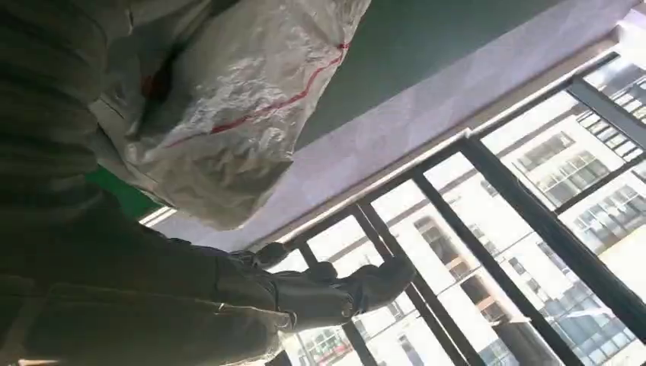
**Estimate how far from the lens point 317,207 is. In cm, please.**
297.5 cm

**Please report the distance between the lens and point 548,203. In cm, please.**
296.8 cm

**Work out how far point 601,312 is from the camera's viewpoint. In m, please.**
2.601 m

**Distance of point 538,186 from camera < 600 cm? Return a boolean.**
true

